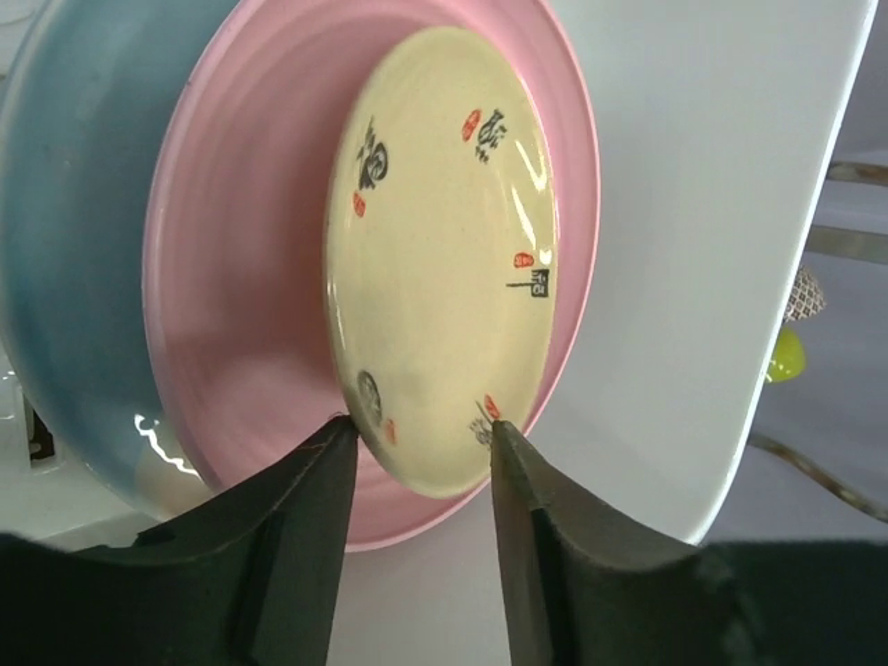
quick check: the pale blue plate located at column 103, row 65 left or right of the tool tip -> left
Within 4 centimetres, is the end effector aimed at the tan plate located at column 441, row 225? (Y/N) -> Y
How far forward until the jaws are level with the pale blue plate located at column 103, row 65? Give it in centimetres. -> 3.9
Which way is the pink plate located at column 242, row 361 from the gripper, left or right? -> left
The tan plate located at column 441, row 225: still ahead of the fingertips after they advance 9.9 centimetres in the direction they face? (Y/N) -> N
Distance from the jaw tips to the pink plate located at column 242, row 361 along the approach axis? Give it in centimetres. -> 1.5
